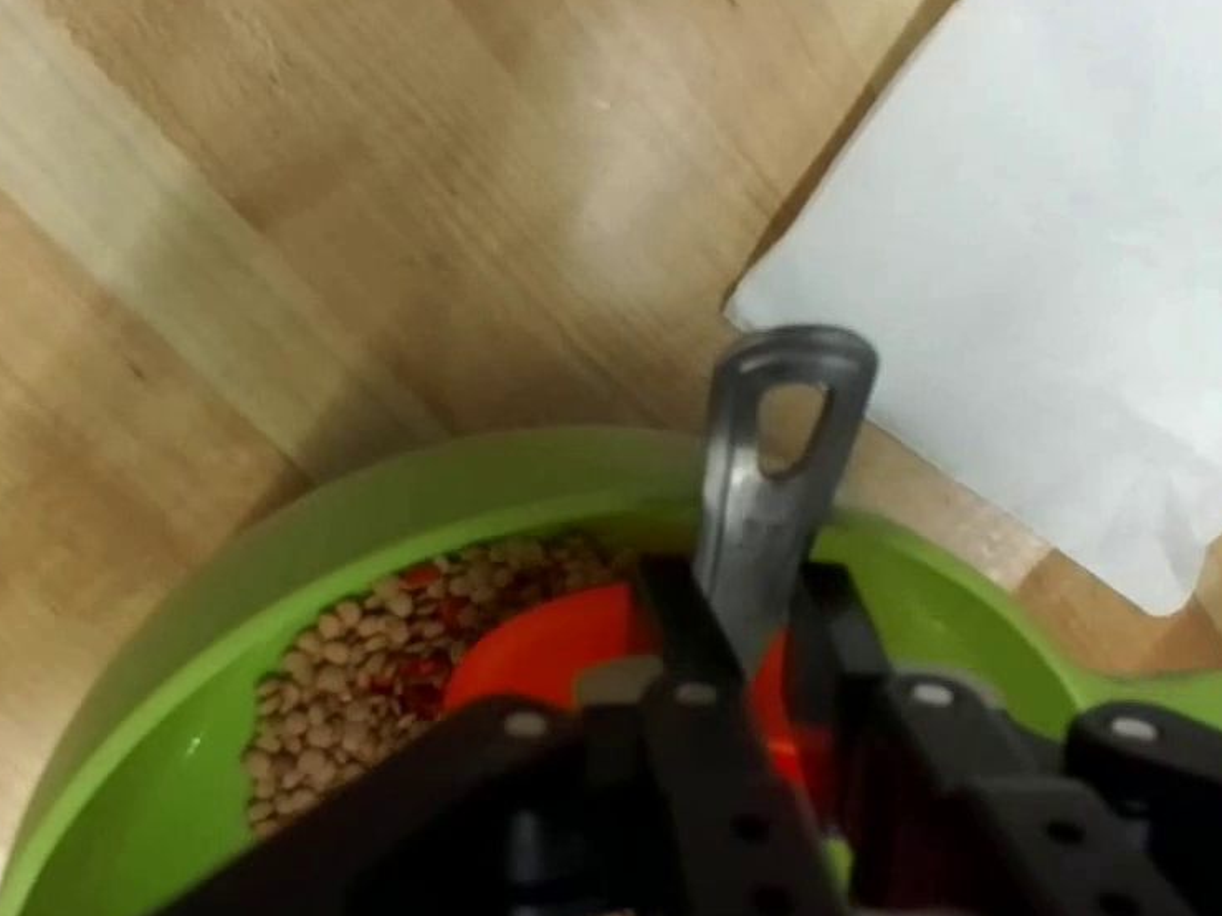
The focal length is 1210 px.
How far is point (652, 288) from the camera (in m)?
0.241
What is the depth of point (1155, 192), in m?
0.254
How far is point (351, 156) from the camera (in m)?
0.219
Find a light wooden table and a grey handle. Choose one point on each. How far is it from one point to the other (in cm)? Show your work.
Light wooden table: pixel (136, 260), depth ≈ 21.8 cm
Grey handle: pixel (766, 488), depth ≈ 15.2 cm
Gap across the image ≈ 10.9 cm
Depth gap = 21.8 - 15.2 = 6.6 cm
Distance = √(gap across the image² + depth gap²) = √(10.9² + 6.6²) = 12.7 cm
